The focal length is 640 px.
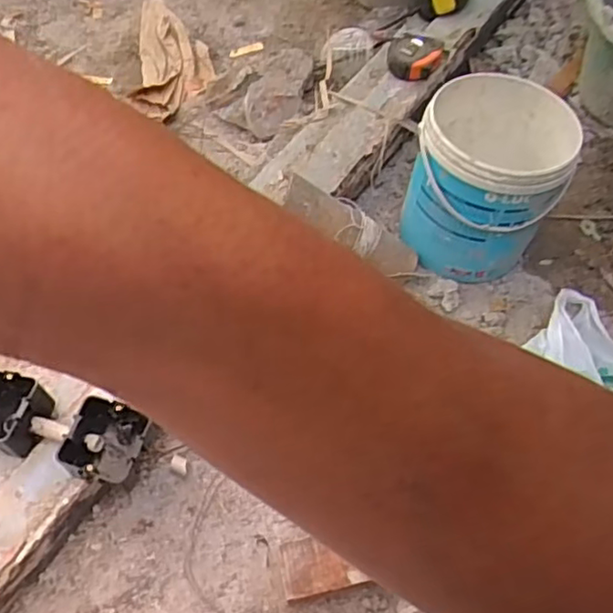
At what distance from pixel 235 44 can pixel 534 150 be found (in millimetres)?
544

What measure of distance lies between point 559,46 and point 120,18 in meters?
0.755

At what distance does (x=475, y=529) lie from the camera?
0.136 meters

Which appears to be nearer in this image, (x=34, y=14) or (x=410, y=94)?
(x=410, y=94)

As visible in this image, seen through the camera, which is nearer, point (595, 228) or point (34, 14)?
point (595, 228)

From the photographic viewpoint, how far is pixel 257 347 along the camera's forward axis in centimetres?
10.4

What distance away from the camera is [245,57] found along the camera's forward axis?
105.6 cm

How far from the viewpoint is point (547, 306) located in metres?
0.800

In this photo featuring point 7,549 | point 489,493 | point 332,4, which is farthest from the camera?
point 332,4

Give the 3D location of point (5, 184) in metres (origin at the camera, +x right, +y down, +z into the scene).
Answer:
(-0.036, -0.015, 0.078)

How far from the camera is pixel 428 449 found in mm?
123

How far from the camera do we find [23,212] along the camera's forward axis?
7.9cm

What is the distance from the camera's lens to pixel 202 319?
98 millimetres

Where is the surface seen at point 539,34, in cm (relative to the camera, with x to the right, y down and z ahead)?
(38.9, -45.5, 106.9)

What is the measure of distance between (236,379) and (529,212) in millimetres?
696

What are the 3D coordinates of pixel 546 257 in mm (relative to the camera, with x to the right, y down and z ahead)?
(345, -70, 918)

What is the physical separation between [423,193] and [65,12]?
2.632 feet

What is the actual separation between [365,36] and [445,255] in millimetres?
416

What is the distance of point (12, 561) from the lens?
0.579 m

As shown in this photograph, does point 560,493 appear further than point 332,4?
No

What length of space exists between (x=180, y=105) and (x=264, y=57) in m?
0.162

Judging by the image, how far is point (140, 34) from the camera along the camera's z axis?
107.2cm

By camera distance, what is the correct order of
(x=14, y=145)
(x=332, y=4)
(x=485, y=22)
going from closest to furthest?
(x=14, y=145) < (x=485, y=22) < (x=332, y=4)
